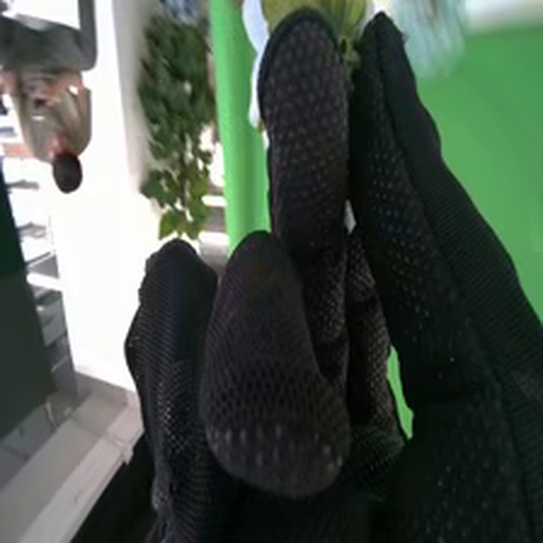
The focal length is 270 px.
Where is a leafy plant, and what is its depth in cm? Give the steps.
Location: (175, 95)
Opposite edges: (149, 126), (208, 125)
Size in the image = sqrt((208 - 149)^2 + (126 - 125)^2) = 59 px
Actual size: about 58.1 cm
Distance from the camera = focal length * actual size / size in the image = 270 * 58.1 / 59 = 265.9 cm
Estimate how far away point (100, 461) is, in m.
2.709
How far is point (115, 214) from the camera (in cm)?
277.7
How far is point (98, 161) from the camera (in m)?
2.712
